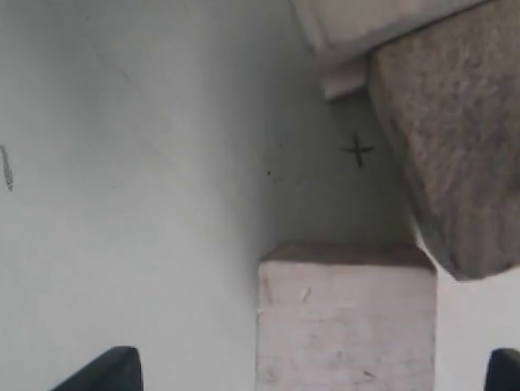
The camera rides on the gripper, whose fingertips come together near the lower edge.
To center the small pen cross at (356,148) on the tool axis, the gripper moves 1.2 cm to the right and 4.4 cm up.
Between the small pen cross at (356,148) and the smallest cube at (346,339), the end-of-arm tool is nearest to the smallest cube.
